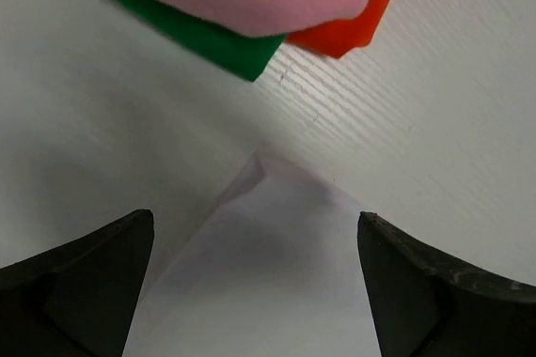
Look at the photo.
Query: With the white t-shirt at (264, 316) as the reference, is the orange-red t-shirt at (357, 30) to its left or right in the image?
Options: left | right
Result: right
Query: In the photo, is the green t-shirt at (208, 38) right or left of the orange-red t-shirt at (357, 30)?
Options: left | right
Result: left
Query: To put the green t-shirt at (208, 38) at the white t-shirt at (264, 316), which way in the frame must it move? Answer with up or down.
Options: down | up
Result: down
